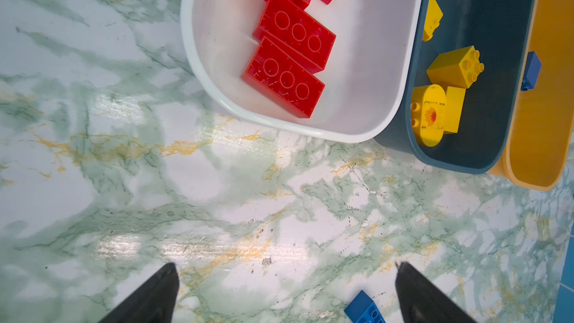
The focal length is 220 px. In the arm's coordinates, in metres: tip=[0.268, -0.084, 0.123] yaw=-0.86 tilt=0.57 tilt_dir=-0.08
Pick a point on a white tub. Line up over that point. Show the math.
White tub: pixel (370, 15)
Going straight down, the gripper lands at: (230, 198)
Gap right in the picture ≈ 0.134 m
Gap up in the picture ≈ 0.159 m
Picture right, in the arm's axes = (cos(yaw), sin(yaw)) = (cos(-0.86), sin(-0.86)) = (0.652, -0.758)
Picture up, in the arm's axes = (-sin(yaw), cos(yaw)) = (0.758, 0.652)
Move = gap right · picture right + gap up · picture up = 0.134 · (0.652, -0.758) + 0.159 · (0.758, 0.652) = (0.208, 0.002) m
Goal = tip + move = (0.268, -0.084) + (0.208, 0.002) = (0.476, -0.082) m
Distance to move = √(0.208² + 0.002²) = 0.208 m
Lined up before the move (within 0.02 m)? 0.208 ≥ 0.02, so no
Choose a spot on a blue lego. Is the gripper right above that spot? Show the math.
Blue lego: pixel (361, 311)
Going straight down, the gripper lands at: (230, 198)
Gap right in the picture ≈ 0.140 m
Gap up in the picture ≈ -0.135 m
Picture right, in the arm's axes = (cos(yaw), sin(yaw)) = (cos(-0.86), sin(-0.86)) = (0.652, -0.758)
Picture up, in the arm's axes = (-sin(yaw), cos(yaw)) = (0.758, 0.652)
Move = gap right · picture right + gap up · picture up = 0.140 · (0.652, -0.758) + (-0.135) · (0.758, 0.652) = (-0.011, -0.194) m
Goal = tip + move = (0.268, -0.084) + (-0.011, -0.194) = (0.257, -0.278) m
Distance to move = √((-0.011)² + (-0.194)²) = 0.194 m
Lined up (within 0.02 m)? 0.194 ≥ 0.02, so no
